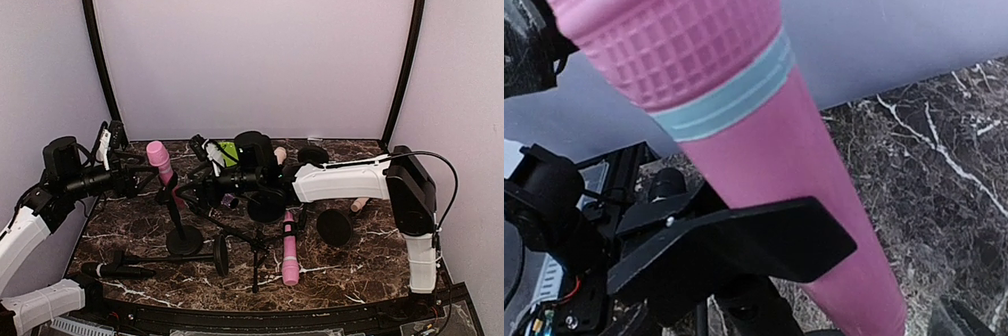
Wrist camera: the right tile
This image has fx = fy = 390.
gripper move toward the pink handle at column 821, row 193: Right: 6 millimetres, then up: 31 millimetres, then forward: 18 millimetres.
